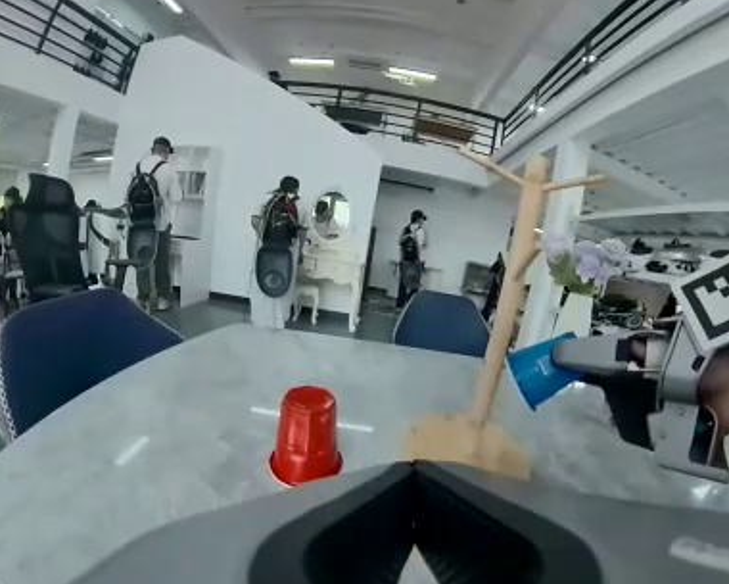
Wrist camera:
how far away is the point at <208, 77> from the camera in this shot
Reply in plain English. About 10.3 ft.
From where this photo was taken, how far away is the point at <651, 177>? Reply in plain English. That's 8.3 ft.
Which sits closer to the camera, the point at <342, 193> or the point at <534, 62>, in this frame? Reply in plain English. The nearer one is the point at <342, 193>.
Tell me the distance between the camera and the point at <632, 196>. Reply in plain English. 9.8 ft from the camera.
